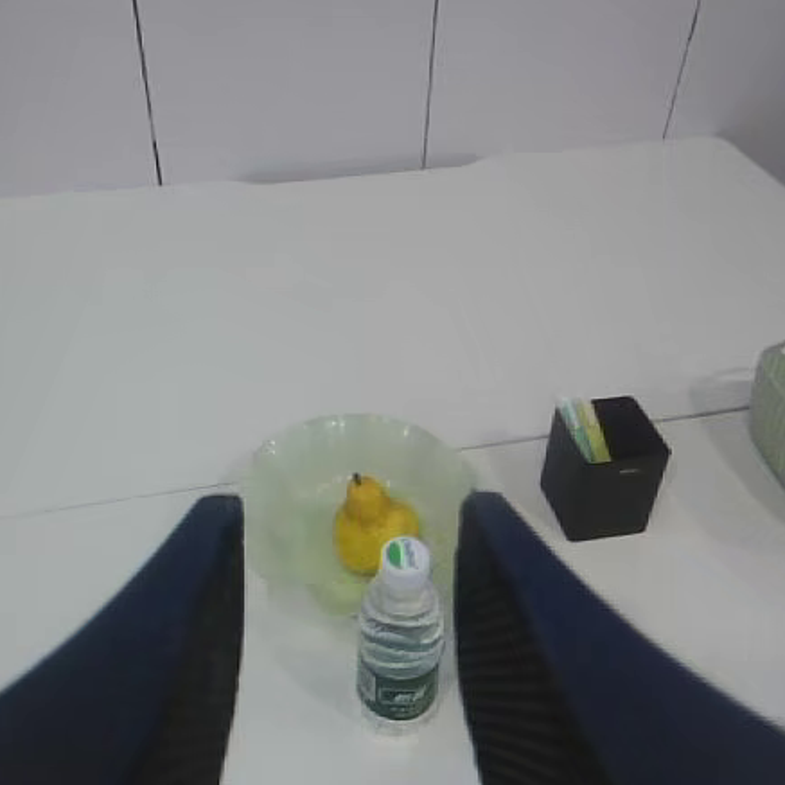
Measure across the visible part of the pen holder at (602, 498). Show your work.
True size ~ 11.7 cm
Edges: (541, 475), (666, 460)
Apparent size = sqrt((666 - 541)**2 + (475 - 460)**2) = 126 px
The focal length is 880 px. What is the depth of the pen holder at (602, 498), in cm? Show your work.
Distance from the camera = focal length * true size / apparent size = 880 * 11.7 / 126 = 81.7 cm
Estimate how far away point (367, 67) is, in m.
1.250
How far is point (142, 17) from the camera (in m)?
1.148
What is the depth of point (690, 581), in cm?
75.7
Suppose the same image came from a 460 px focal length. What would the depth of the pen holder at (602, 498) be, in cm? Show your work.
Distance from the camera = focal length * true size / apparent size = 460 * 11.7 / 126 = 42.7 cm
